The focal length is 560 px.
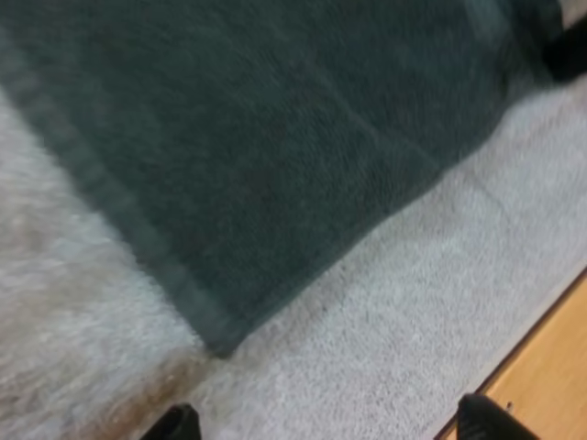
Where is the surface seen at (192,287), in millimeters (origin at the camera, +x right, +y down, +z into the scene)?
(-42, 21, 204)

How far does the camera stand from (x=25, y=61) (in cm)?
18.5

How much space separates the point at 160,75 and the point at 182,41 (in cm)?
1.7

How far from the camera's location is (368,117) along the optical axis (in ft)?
0.827

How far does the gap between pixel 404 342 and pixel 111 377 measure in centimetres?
12.5

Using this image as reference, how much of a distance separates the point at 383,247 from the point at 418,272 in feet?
0.074

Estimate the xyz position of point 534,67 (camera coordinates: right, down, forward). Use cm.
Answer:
(12.7, -9.0, 31.3)

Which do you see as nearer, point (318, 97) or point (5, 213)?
point (5, 213)

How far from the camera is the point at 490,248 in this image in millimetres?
281

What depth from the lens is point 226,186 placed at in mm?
215

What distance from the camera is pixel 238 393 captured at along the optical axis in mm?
207

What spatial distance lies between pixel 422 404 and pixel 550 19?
231 millimetres

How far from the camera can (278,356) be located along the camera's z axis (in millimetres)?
217

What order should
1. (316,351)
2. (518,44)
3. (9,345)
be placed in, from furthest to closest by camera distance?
1. (518,44)
2. (316,351)
3. (9,345)

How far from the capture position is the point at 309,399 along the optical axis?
0.728 ft

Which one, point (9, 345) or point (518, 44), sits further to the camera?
point (518, 44)

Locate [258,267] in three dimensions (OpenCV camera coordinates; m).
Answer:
(-0.019, 0.015, 0.218)

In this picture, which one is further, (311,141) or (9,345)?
(311,141)

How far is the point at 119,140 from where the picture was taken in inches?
7.78

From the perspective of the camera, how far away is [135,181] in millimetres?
199

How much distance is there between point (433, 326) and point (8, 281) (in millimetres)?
175

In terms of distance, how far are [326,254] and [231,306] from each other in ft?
0.156

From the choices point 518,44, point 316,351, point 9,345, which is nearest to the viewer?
point 9,345
